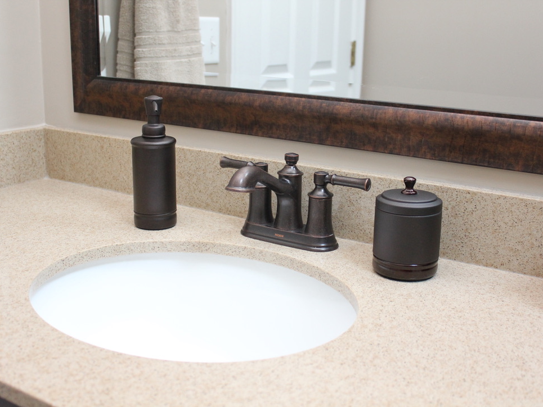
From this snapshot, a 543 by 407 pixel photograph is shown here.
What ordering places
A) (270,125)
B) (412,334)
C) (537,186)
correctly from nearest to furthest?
(412,334), (537,186), (270,125)

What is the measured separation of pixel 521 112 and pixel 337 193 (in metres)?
0.33

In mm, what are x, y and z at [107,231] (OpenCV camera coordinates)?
(-302, 51, 1085)

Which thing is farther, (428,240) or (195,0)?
(195,0)

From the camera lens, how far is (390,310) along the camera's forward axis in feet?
2.64

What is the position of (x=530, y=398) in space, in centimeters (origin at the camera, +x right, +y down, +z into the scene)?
(28, 21, 62)

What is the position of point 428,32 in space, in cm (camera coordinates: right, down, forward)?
(25, -27, 92)

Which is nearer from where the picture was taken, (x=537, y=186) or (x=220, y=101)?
(x=537, y=186)

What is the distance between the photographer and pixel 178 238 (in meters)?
1.06

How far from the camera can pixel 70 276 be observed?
3.21 ft

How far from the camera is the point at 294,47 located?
106 centimetres

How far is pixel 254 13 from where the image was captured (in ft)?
3.57

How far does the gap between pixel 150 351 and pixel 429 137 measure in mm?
560

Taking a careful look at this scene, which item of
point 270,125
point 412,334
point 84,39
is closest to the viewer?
point 412,334

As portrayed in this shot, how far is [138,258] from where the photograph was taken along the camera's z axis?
104 cm

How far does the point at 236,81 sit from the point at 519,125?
0.52 metres

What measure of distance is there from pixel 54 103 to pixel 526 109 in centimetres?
103

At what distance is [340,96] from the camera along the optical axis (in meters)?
1.01

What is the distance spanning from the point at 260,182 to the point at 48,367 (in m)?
0.45

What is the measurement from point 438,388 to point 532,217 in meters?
0.39

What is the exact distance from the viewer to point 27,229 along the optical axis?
1.08m

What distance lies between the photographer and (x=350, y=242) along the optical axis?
1049mm
